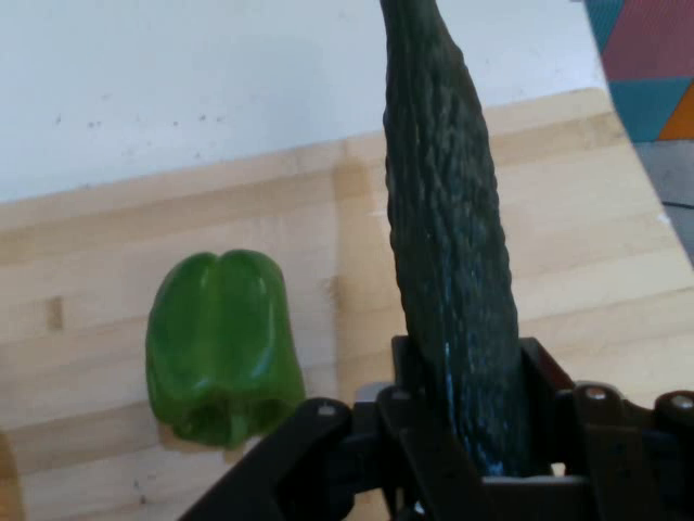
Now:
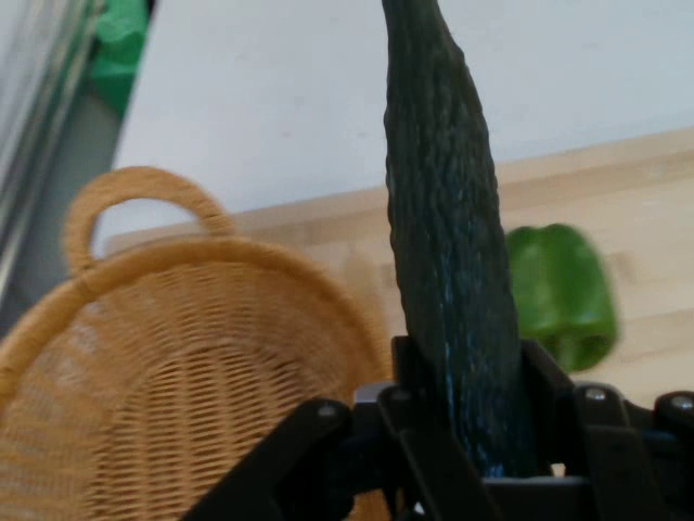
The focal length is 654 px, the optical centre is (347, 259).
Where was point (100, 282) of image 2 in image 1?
out of view
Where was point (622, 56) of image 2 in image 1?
[366, 39]
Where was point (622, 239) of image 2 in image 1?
[337, 263]
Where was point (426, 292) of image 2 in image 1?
moved
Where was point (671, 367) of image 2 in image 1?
hidden
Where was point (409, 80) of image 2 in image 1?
moved
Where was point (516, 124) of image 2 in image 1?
[240, 117]
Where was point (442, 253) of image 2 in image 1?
moved
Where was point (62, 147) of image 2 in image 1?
out of view
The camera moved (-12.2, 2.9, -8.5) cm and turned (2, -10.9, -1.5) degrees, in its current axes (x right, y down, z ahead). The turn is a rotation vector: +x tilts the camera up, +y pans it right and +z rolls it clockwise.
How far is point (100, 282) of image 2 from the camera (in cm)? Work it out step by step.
Match in image 1: out of view, so can't triangulate
Depth: about 41.4 cm
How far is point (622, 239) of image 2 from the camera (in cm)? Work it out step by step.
Match in image 1: (337, 263)
Lens distortion: small
Without the rotation = (337, 263) rotated by (-2, 10.9, 1.5) degrees = (462, 288)
Parallax in x = 462 - 622 = -160 px
Pixels from centre = 462 - 347 = 115 px
Depth = (focal length * move right - pixels from centre * move ahead) / parallax = (654 * (-12.2) - 115 * (-8.5)) / (-160) = (-7978.8 - (-977.5)) / (-160) = -7001.3 / (-160) = 43.8 cm
